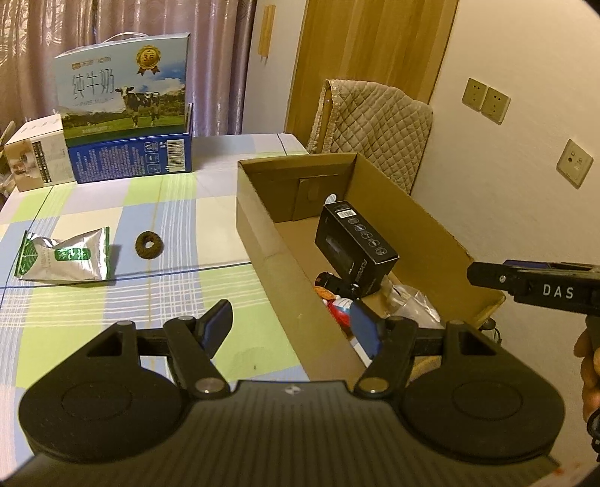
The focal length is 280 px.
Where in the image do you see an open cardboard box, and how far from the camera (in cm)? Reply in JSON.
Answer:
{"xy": [263, 225], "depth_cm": 31.8}

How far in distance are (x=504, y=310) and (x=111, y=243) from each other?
98.2 centimetres

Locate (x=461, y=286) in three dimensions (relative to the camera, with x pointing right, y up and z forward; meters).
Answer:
(0.222, -0.064, 0.315)

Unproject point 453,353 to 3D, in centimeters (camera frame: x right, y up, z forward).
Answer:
(4.8, -3.4, 6.8)

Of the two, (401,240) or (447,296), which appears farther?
(401,240)

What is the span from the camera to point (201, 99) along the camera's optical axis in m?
1.346

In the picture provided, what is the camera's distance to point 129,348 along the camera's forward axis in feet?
0.231

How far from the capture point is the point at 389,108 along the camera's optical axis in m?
0.757

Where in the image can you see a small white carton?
(38, 154)

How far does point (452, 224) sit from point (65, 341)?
1.022 m

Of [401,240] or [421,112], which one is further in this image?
[421,112]

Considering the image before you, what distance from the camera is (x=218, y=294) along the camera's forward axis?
37.0 centimetres

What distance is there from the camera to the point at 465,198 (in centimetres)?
75.9

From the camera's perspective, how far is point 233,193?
537 mm

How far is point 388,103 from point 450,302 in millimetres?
650

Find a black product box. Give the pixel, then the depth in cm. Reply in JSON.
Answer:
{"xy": [353, 244], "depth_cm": 37.2}

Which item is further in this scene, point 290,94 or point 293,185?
point 290,94

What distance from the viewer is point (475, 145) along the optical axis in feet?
2.243

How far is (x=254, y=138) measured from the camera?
2.423ft

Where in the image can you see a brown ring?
[149, 244]

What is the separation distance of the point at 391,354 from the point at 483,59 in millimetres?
926
